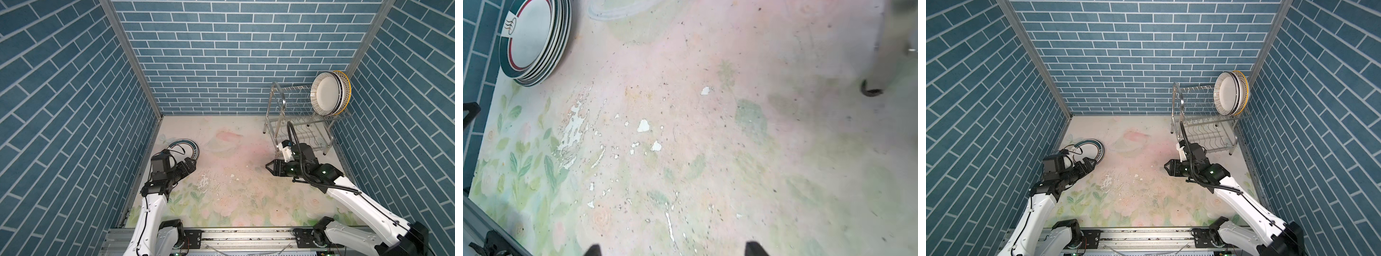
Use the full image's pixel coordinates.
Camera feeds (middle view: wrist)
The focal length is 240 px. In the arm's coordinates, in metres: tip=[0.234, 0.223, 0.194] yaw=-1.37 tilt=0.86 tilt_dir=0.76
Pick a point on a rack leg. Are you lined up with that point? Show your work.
Rack leg: pixel (896, 1)
Spot straight below the gripper: (764, 207)
Offset right in the image: about 0.096 m
Offset up in the image: about 0.109 m
Image right, in the arm's axes = (cos(yaw), sin(yaw)) = (cos(-1.37), sin(-1.37)) = (0.199, -0.980)
Image up, in the arm's axes = (-sin(yaw), cos(yaw)) = (0.980, 0.199)
Move = offset right * image right + offset up * image up = 0.096 * (0.199, -0.980) + 0.109 * (0.980, 0.199) = (0.126, -0.072) m
New position = tip + move = (0.234, 0.223) + (0.126, -0.072) = (0.360, 0.151) m
Distance to move = sqrt(0.126^2 + (-0.072)^2) = 0.145 m
Lined up (within 0.02 m)? 0.145 >= 0.02, so no
